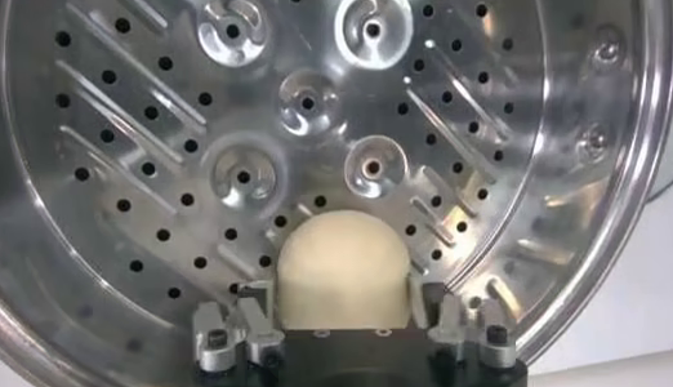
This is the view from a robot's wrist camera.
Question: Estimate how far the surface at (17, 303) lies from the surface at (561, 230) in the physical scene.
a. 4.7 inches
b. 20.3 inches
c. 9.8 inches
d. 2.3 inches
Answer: c.

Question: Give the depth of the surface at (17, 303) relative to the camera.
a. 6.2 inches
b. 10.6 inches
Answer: a.

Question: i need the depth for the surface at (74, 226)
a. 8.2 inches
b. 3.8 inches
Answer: a.

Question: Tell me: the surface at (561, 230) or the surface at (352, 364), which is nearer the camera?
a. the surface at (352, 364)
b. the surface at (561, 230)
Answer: a.

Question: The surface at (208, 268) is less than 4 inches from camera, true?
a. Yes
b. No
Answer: b.

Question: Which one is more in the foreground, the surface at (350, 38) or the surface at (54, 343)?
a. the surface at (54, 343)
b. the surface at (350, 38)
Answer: a.

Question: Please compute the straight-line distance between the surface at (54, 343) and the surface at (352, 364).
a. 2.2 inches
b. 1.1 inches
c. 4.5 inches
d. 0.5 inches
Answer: c.

